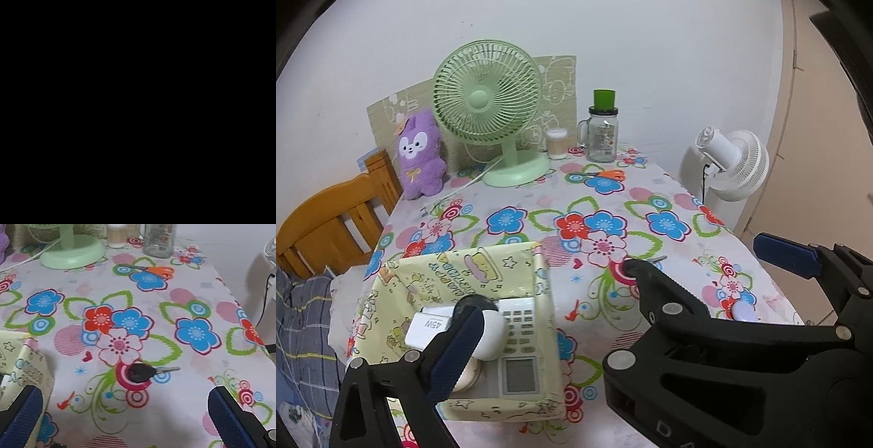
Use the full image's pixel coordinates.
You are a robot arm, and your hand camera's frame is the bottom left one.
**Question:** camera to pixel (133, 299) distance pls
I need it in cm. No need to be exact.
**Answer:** 42 cm

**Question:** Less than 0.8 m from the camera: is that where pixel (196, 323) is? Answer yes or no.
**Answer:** yes

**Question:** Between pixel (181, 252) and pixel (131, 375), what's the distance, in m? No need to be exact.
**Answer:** 0.41 m

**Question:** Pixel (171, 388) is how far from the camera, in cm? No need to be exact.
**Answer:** 30 cm

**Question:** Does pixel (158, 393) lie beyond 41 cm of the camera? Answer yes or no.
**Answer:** no

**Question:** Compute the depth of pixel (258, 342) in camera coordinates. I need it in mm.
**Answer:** 362 mm

